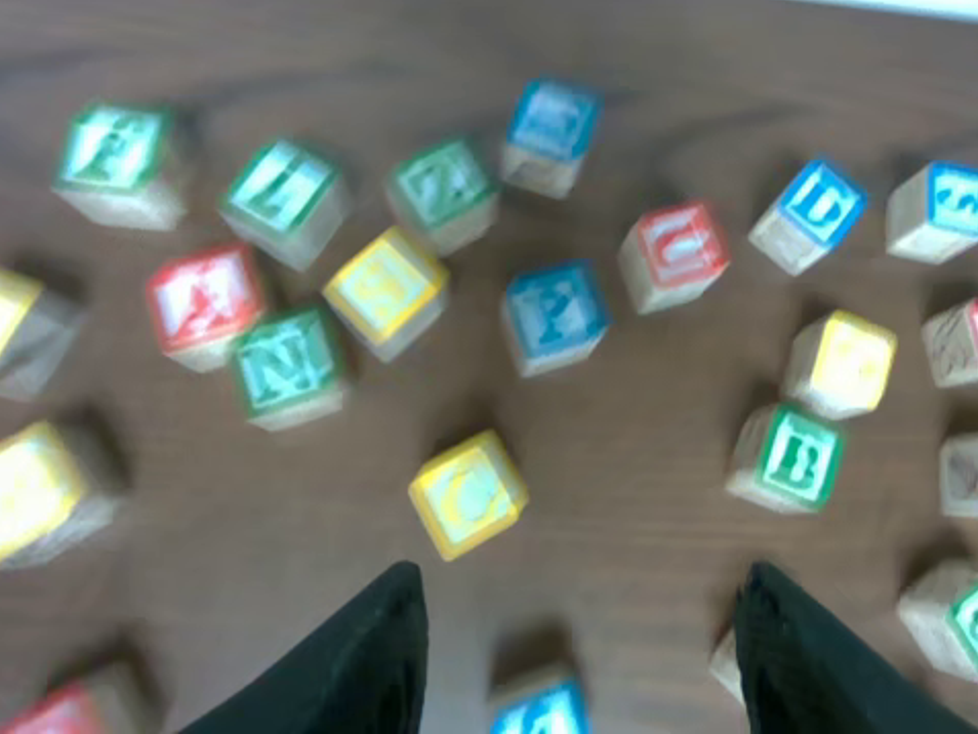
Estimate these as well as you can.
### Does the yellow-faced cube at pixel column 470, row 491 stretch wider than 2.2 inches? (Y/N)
N

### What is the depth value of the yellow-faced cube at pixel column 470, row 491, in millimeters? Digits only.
231

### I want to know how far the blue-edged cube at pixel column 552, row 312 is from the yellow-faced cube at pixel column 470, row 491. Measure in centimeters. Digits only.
7.2

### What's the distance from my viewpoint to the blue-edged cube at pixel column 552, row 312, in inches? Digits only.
9.9

